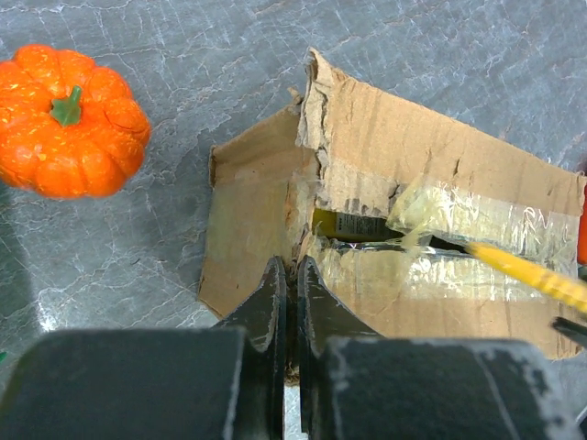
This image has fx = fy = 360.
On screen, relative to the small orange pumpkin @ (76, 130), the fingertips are lower.
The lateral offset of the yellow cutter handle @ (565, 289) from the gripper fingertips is 0.092m to the right.
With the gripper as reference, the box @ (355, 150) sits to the right.
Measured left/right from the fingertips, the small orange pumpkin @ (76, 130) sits 0.107m to the left.
